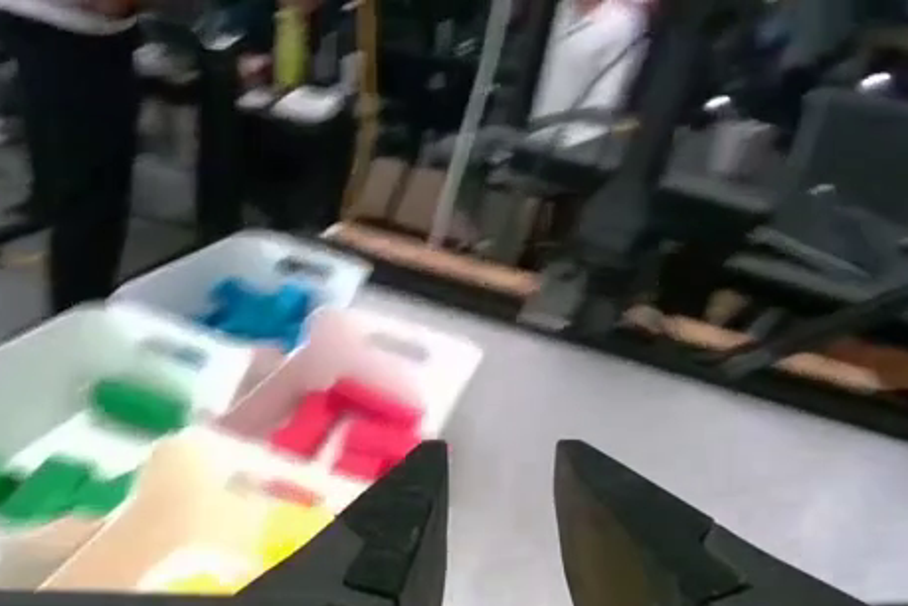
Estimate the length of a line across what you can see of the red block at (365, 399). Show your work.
Physical size ≈ 7.5 cm
Endpoints: (332, 388), (420, 417)
Size in pixels = √((420 − 332)² + (417 − 388)²) = 93 px
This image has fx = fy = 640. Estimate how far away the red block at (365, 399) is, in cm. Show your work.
Distance from the camera = focal length × physical size ÷ size in pixels = 640 × 7.5 ÷ 93 = 51.6 cm
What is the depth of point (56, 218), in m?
1.62
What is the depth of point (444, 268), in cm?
83.8
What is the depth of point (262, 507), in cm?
36.5
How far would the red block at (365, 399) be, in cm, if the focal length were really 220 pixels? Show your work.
Distance from the camera = focal length × physical size ÷ size in pixels = 220 × 7.5 ÷ 93 = 17.7 cm
